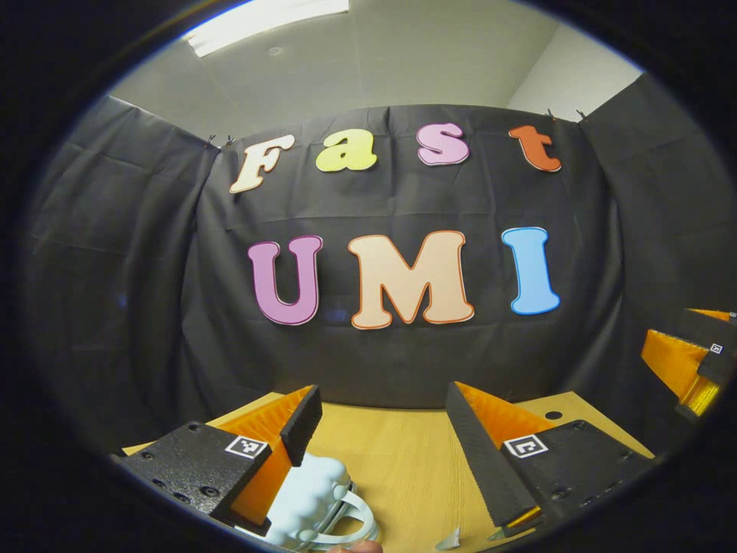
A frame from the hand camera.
What's the camera depth reading for the point at (583, 376), in centimetres? Reply in plain English. From the lens, the point at (583, 376) is about 47.2 cm away.
Checking: how far is the point at (293, 362) from the point at (392, 110), in centimetres? Reply in plain English. The Euclidean distance from the point at (293, 362) to the point at (392, 110) measures 102.8 cm.
Which sits in front relative to the camera, the point at (233, 261) or the point at (392, 308)? Reply in plain English. Between the point at (392, 308) and the point at (233, 261), the nearer to the camera turns out to be the point at (392, 308).
Distance of the point at (579, 307) from the lens, in centimetres? Reply in plain English. The z-distance from the camera to the point at (579, 307) is 53.8 cm.
